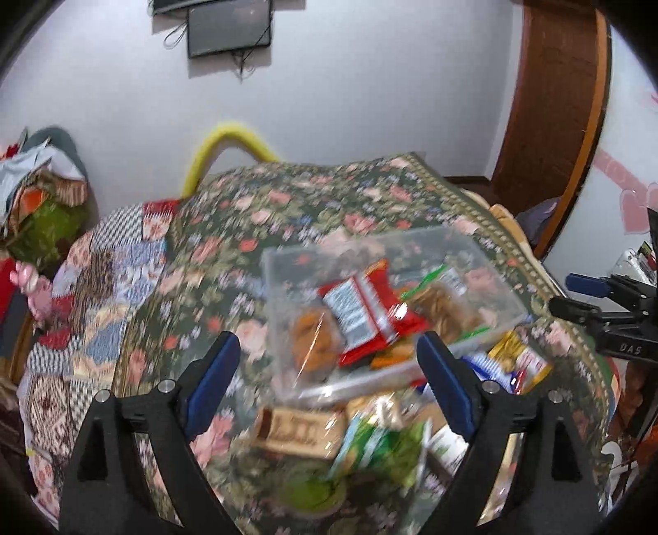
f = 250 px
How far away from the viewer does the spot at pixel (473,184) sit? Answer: 76.2 in
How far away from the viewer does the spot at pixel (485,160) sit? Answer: 72.4 in
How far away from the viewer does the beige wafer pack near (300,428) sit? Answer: 6.5 in
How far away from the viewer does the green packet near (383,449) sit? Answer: 5.6 in
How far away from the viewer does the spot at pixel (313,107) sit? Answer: 46.2 in
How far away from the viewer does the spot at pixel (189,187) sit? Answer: 47.7 in
